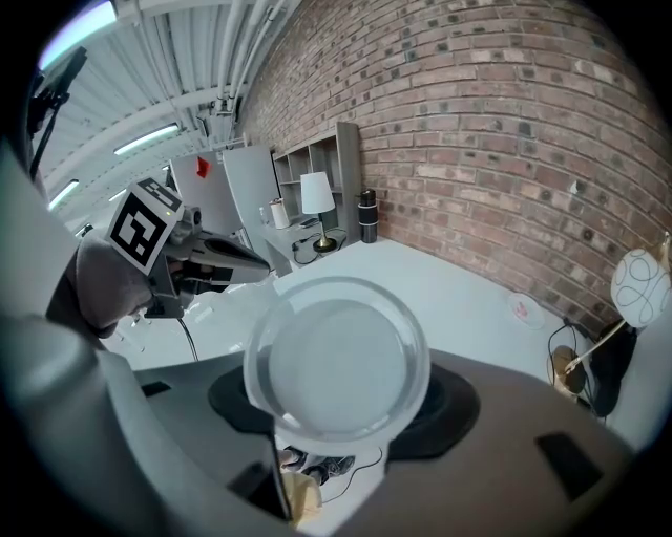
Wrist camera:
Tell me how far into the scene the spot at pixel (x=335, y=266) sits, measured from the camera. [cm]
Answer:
64.7 cm
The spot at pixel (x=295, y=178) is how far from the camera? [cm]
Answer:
106.0 cm
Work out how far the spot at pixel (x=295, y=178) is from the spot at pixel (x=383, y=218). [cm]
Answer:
73.7 cm
